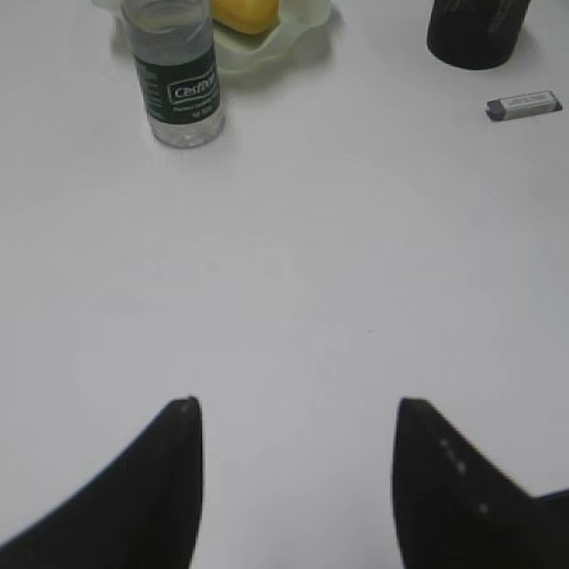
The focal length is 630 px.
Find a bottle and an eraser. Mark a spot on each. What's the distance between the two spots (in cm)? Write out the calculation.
Bottle: at (179, 82), depth: about 44.3 cm
Eraser: at (523, 106), depth: about 50.8 cm
Offset across the image: about 26.6 cm
Depth offset = 50.8 - 44.3 = 6.5 cm
Distance = sqrt(offset across the image^2 + depth offset^2) = sqrt(26.6^2 + 6.5^2) = 27.4 cm
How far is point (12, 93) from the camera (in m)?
0.530
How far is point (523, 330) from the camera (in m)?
0.395
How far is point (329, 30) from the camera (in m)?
0.585
